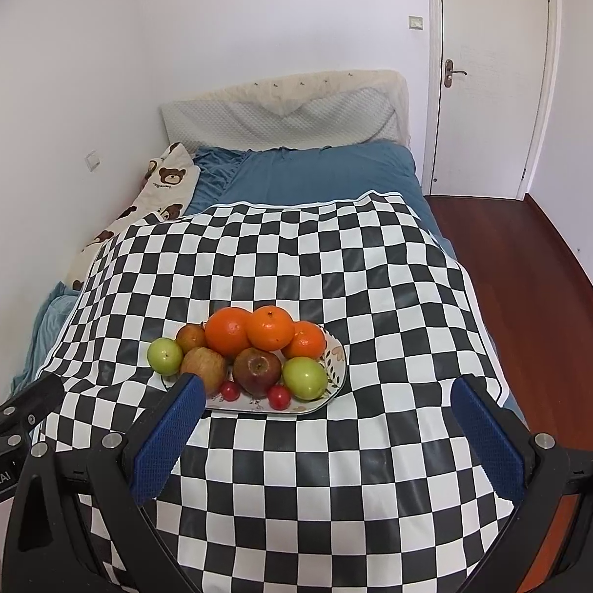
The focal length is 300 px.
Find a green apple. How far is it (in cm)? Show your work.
Position in the image: (305, 378)
Edge pixels: (298, 357), (312, 400)
Apparent span = √((312 − 298)² + (400 − 357)²) = 45 px
True span ≈ 5.8 cm
Depth = focal length × true span / apparent span = 300 × 5.8 / 45 = 38.7 cm
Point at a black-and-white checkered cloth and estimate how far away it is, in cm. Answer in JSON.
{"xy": [371, 492], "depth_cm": 27.7}
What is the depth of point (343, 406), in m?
0.365
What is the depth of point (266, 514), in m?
0.273
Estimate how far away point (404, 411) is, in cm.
33.2
